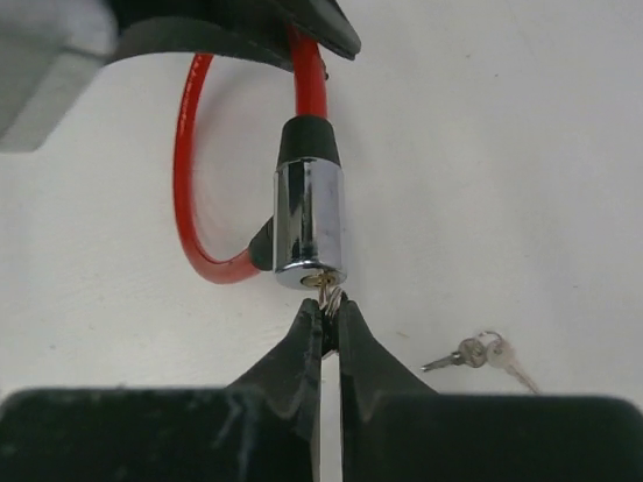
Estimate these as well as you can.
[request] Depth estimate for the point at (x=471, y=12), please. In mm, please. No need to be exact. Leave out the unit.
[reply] 369
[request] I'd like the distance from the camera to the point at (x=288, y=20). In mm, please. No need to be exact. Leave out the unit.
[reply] 177
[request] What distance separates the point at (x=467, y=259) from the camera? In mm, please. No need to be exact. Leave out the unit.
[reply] 317
